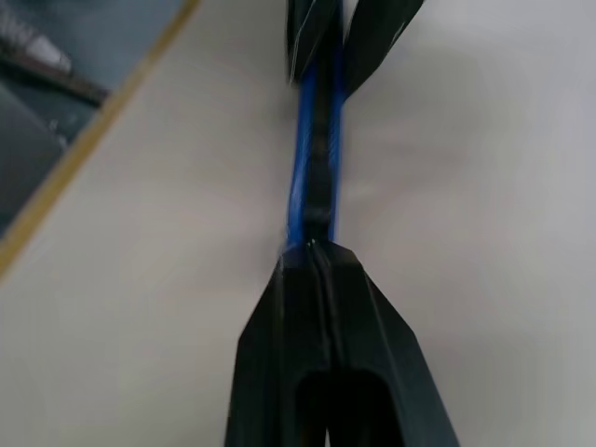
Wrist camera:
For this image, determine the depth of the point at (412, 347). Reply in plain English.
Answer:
As far as I can tell, the point at (412, 347) is 63 mm from the camera.
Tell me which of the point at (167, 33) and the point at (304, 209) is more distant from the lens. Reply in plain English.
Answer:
Ranking the point at (167, 33) and the point at (304, 209) by depth, the farther comes out as the point at (167, 33).
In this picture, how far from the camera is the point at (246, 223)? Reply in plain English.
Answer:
The distance from the camera to the point at (246, 223) is 104 mm.
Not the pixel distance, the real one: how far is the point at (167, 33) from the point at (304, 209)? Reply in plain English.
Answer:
The point at (167, 33) and the point at (304, 209) sit about 82 mm from each other.
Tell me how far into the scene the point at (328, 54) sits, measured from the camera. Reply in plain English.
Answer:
Looking through the camera, the point at (328, 54) is about 111 mm away.
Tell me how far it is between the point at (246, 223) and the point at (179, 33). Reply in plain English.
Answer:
The real-world distance between the point at (246, 223) and the point at (179, 33) is approximately 73 mm.
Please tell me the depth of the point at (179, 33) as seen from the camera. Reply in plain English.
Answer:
The point at (179, 33) is at a depth of 124 mm.
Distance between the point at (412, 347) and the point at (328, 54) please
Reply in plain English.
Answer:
The point at (328, 54) lies at a distance from the point at (412, 347) of about 88 mm.
